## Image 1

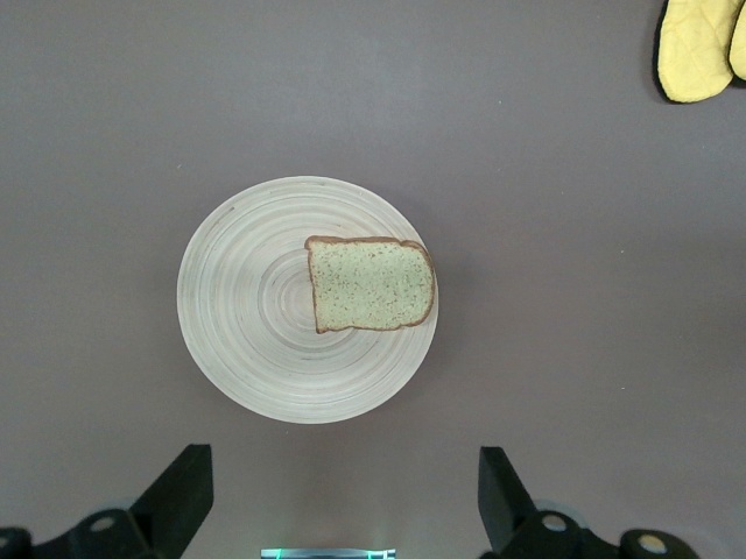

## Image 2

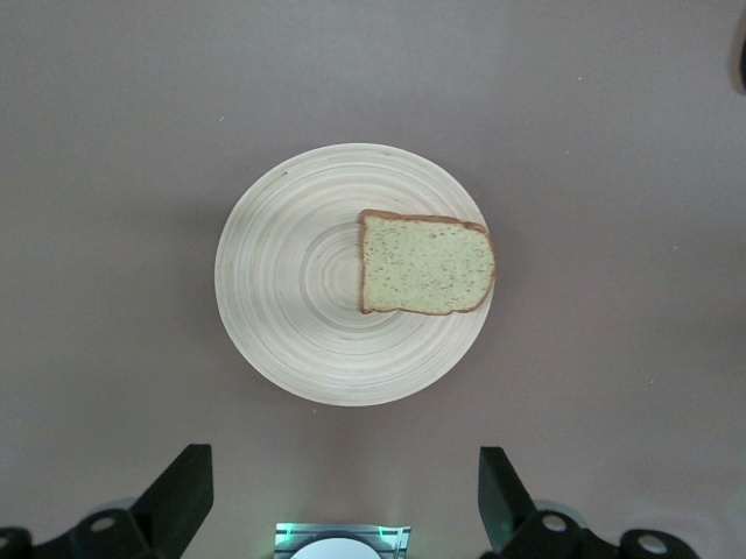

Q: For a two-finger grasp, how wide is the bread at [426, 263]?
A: Roughly 14.2 cm
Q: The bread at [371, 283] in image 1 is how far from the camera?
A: Roughly 51.6 cm
